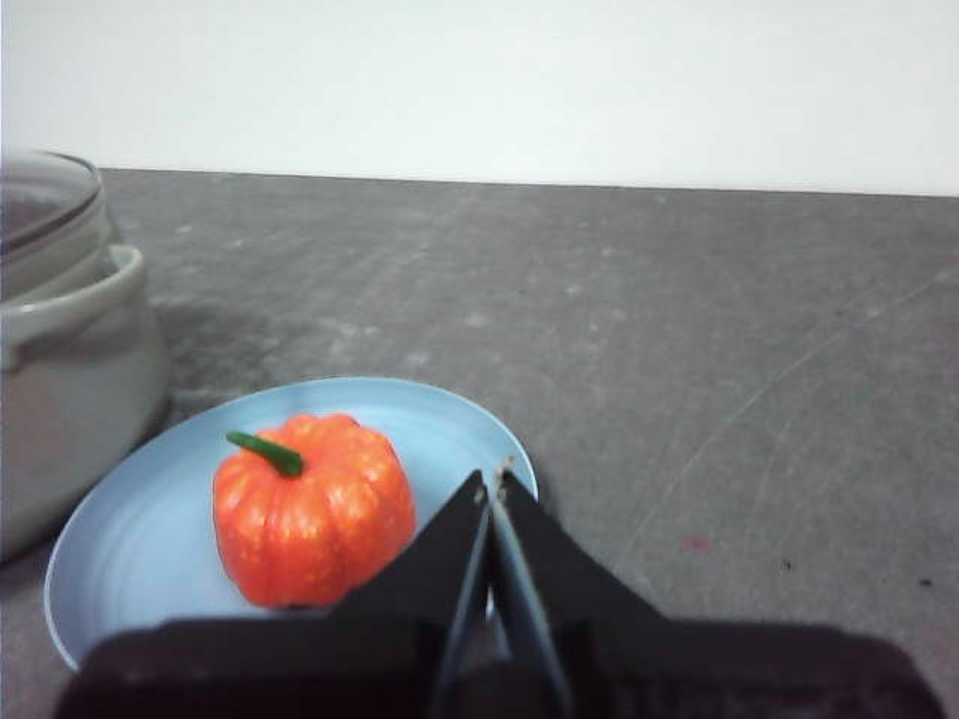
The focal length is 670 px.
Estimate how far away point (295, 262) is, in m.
0.597
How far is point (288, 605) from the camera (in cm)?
26.4
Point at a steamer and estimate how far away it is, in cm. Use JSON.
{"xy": [60, 376], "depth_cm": 28.1}
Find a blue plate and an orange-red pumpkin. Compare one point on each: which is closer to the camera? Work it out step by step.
Blue plate: at (137, 525), depth: about 31.1 cm
Orange-red pumpkin: at (312, 508), depth: about 24.8 cm
Depths: 24.8 < 31.1
Closer to the camera: orange-red pumpkin
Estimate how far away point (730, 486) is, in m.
0.327
